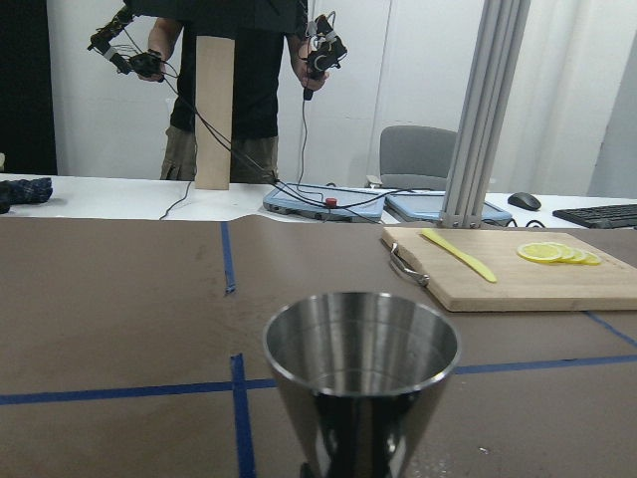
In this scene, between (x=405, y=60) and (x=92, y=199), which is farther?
(x=405, y=60)

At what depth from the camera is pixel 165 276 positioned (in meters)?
0.520

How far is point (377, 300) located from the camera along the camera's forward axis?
0.253 m

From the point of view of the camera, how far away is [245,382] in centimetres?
35.8

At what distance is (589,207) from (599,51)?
133.5cm

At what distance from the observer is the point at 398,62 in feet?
8.509

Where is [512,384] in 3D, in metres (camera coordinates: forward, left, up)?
(0.387, -0.162, -0.120)

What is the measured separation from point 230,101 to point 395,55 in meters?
1.635

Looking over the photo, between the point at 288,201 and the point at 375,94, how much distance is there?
1.711 metres

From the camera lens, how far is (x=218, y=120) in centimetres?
124.5

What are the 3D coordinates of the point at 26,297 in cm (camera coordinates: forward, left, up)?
(44.9, 28.5, -5.4)

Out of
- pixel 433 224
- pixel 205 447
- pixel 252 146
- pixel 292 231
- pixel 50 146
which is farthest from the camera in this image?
pixel 50 146

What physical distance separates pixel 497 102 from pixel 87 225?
631 millimetres

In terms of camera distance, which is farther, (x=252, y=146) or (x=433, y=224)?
(x=252, y=146)

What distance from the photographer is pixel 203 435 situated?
0.303 m

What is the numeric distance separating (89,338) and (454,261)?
0.425 meters

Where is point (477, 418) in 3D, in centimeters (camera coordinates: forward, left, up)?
(34.3, -11.7, -13.1)

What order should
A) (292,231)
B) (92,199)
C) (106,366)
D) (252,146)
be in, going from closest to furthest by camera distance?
(106,366) → (292,231) → (92,199) → (252,146)

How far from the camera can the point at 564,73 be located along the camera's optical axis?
2518 millimetres

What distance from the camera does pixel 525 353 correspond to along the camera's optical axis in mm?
437

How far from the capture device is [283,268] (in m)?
0.570

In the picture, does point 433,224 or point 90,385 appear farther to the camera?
point 433,224

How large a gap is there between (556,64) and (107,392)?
2.888 metres
